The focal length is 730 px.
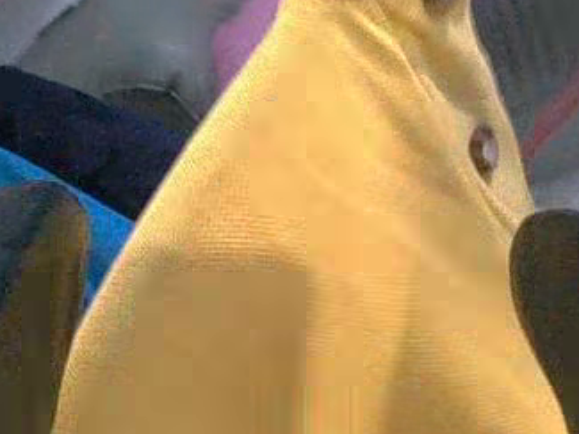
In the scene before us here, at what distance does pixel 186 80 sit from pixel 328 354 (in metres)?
0.852

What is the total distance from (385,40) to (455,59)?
0.021 meters

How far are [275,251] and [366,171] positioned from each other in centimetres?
2.4

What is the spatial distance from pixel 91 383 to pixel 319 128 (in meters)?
0.060

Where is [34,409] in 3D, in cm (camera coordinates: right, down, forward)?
(-2.7, 2.1, 7.7)

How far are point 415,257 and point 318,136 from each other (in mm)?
29

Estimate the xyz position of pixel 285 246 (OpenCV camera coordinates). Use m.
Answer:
(-0.001, 0.005, 0.125)

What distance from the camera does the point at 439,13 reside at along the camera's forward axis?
14.9 centimetres

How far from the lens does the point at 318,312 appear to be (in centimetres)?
12.8

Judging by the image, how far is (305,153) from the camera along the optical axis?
0.422 feet

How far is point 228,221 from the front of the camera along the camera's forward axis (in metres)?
0.119

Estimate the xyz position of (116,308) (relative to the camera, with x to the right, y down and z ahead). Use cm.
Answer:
(-2.5, 1.3, 10.5)

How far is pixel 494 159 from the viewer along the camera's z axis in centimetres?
16.2

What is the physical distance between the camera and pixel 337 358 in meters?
0.129

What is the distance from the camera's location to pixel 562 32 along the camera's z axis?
847 millimetres

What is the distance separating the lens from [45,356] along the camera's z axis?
7.9 cm

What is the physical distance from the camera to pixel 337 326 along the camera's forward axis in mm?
129
